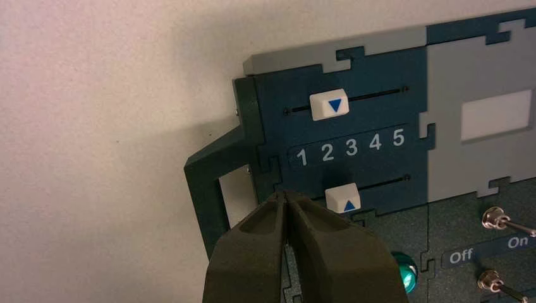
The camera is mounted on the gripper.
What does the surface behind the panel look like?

It is a plain, off-white surface.

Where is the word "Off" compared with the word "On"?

To the left of it

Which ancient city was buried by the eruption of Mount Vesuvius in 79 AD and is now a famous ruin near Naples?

Pompeii was buried by the eruption.

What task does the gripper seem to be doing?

Operating a slider on a control panel

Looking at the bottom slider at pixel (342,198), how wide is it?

That'd be about 2.0 cm.

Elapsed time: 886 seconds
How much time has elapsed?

886 seconds

